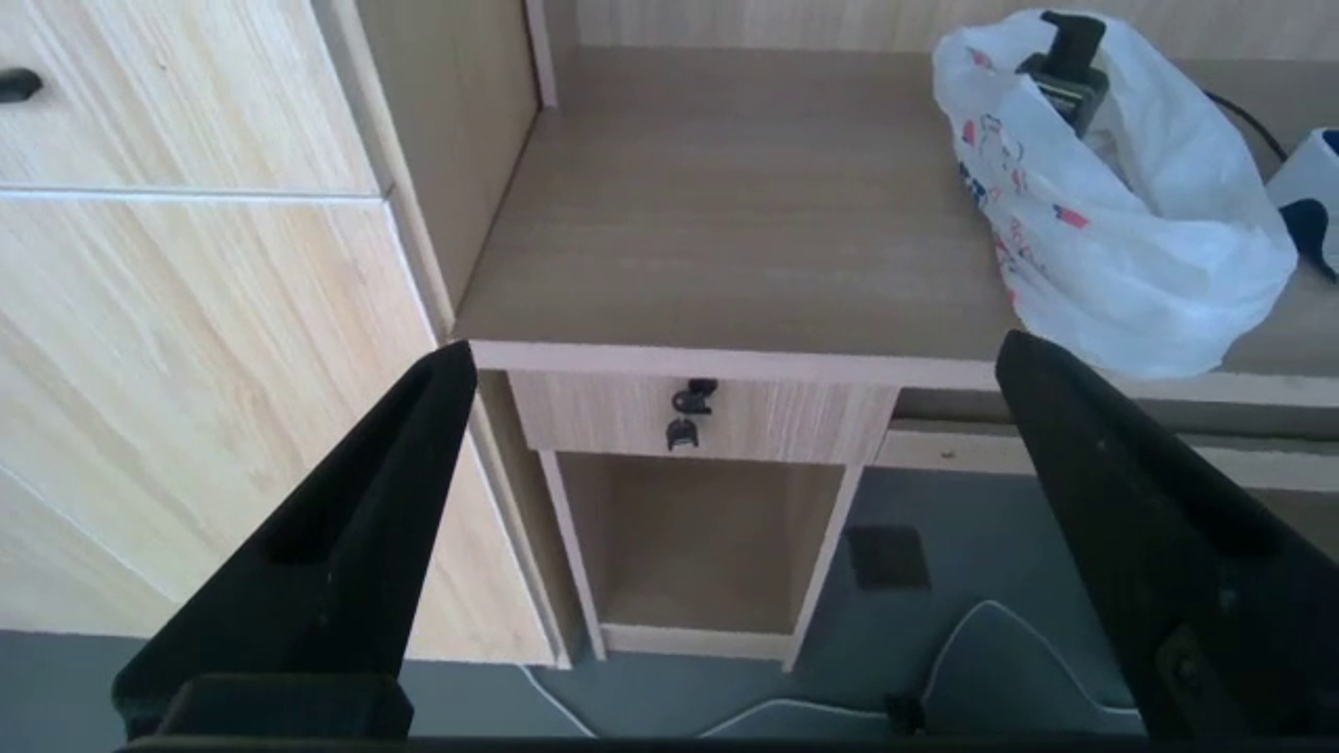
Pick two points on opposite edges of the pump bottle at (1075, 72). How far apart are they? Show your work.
Actual size ≈ 5.7 cm
Edge pixels: (1037, 54), (1107, 88)
Apparent size = sqrt((1107 - 1037)^2 + (88 - 54)^2) = 78 px
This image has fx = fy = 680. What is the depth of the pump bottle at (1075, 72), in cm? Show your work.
Depth = focal length * actual size / apparent size = 680 * 5.7 / 78 = 49.7 cm
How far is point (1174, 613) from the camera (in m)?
0.084
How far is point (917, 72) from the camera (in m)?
0.719
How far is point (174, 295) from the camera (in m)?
0.455
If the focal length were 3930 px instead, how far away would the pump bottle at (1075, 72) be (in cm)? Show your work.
Depth = focal length * actual size / apparent size = 3930 * 5.7 / 78 = 287.2 cm
